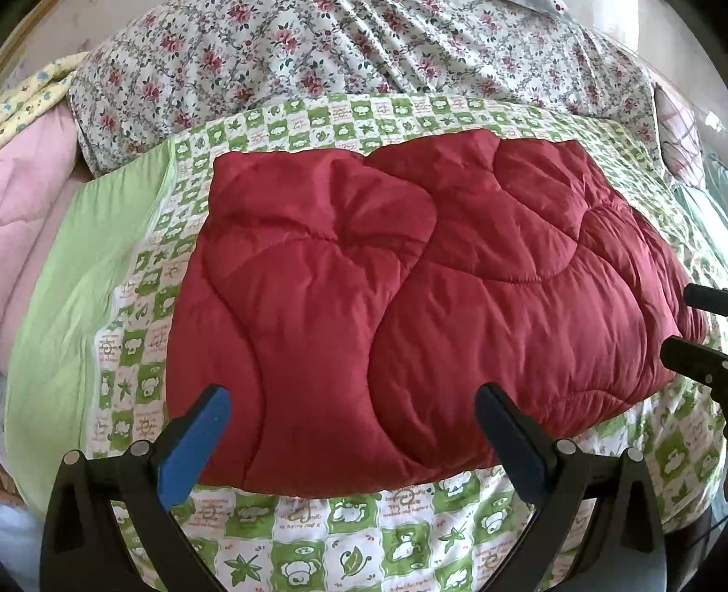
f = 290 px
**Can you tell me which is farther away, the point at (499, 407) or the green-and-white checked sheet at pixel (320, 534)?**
Of the point at (499, 407) and the green-and-white checked sheet at pixel (320, 534), the one farther from the camera is the green-and-white checked sheet at pixel (320, 534).

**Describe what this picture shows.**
A red quilted piece of bedding lies folded on a green-and-white patterned sheet, with more fabrics around it and dark gripper fingers at the edges.

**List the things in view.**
There is a red quilted cover, a green-and-white checked sheet, a floral fabric, pink and yellow bedding, and black gripper fingers.

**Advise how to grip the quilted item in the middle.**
Pinch an edge and lift gently.

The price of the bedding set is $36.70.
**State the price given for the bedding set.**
The bedding set costs $36.70.

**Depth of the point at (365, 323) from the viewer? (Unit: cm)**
Looking through the camera, the point at (365, 323) is about 15.6 centimeters away.

